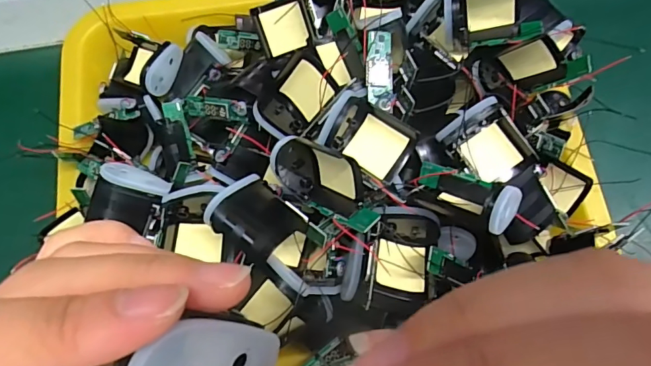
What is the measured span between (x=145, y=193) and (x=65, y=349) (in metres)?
0.172

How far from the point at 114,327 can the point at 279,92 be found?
0.623 feet

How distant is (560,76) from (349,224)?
153 mm

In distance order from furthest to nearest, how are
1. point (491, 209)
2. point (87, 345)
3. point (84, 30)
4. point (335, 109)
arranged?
point (84, 30) > point (335, 109) > point (491, 209) > point (87, 345)

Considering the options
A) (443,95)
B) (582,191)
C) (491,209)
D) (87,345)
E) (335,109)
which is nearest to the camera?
(87,345)

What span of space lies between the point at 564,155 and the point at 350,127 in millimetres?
149

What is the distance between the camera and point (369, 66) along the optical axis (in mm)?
241

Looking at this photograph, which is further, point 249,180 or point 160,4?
point 160,4

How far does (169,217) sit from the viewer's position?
0.235 m

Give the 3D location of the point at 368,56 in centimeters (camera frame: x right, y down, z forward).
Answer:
(2.3, -6.6, 24.0)

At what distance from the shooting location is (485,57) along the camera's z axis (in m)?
0.264

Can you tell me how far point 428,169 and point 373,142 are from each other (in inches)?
1.37

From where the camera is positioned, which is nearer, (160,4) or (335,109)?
(335,109)

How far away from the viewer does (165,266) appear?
0.096m

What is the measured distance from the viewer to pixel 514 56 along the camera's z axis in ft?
0.882

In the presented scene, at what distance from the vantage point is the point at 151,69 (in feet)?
0.945

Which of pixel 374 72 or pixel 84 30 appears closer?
pixel 374 72

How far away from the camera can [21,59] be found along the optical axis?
0.346 metres

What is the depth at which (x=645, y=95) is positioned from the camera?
0.333 meters

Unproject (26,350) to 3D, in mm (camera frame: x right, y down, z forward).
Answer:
(-51, 28, 78)

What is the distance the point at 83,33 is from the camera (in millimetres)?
315

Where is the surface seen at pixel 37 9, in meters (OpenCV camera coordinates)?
(-0.225, -0.136, 0.358)
